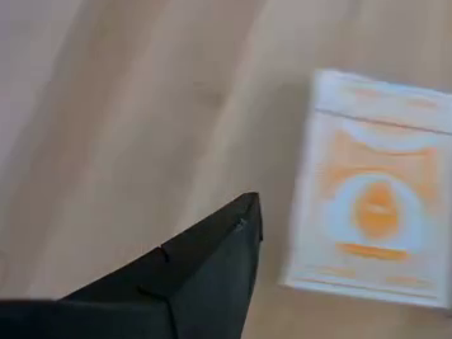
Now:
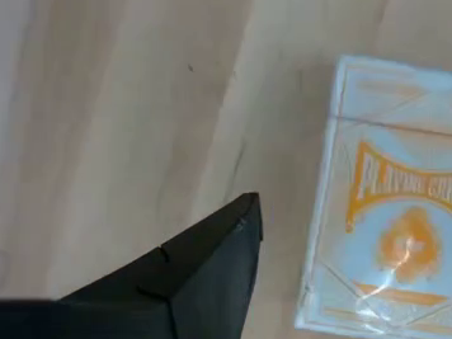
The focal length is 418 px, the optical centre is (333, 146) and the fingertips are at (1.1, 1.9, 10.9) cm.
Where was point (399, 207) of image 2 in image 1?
[368, 179]
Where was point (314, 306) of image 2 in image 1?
[298, 264]
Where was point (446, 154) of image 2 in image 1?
[401, 139]
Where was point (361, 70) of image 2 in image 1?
[335, 78]
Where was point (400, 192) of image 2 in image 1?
[368, 167]
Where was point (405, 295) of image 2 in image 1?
[374, 251]
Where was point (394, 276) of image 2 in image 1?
[364, 235]
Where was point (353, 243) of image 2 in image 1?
[331, 208]
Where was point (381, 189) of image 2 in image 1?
[353, 165]
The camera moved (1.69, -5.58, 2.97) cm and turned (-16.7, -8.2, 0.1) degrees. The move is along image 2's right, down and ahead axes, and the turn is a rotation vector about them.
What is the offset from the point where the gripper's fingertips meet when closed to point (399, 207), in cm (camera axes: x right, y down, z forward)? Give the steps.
Same point in image 1: (368, 179)
Lens distortion: small
Without the rotation = (368, 179) rotated by (16.7, 8.2, -0.1) degrees = (431, 55)
Disparity in y = 55 - 207 = -152 px
Pixels from centre = 55 - 146 = -91 px
Depth = (focal length * move down - pixels from centre * move ahead) / disparity = (418 * (-5.58) - (-91) * 2.97) / (-152) = (-2332.44 - (-270.27)) / (-152) = -2062.17 / (-152) = 13.6 cm
Right of the camera = (x - centre x) * depth / focal length = (399 - 333) * 13.6 / 418 = 2.1 cm
Down from the camera = (y - centre y) * depth / focal length = (207 - 146) * 13.6 / 418 = 2.0 cm
From the fingertips = (right, down, depth) - fingertips = (2.1, 2.0, 13.6) - (1.1, 1.9, 10.9) = (1.0, 0.1, 2.7) cm
Would closing now pinch that exact spot? no
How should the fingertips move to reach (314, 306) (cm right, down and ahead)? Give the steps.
Same point in image 1: (298, 264)
Lens distortion: small
Without the rotation = (298, 264) rotated by (16.7, 8.2, -0.1) degrees = (359, 139)
Disparity in y = 139 - 306 = -167 px
Pixels from centre = 139 - 146 = -7 px
Depth = (focal length * move down - pixels from centre * move ahead) / disparity = (418 * (-5.58) - (-7) * 2.97) / (-167) = (-2332.44 - (-20.79)) / (-167) = -2311.65 / (-167) = 13.8 cm
Right of the camera = (x - centre x) * depth / focal length = (314 - 333) * 13.8 / 418 = -0.6 cm
Down from the camera = (y - centre y) * depth / focal length = (306 - 146) * 13.8 / 418 = 5.3 cm
From the fingertips = (right, down, depth) - fingertips = (-0.6, 5.3, 13.8) - (1.1, 1.9, 10.9) = (-1.7, 3.4, 2.9) cm
Would closing now pinch that exact spot? no
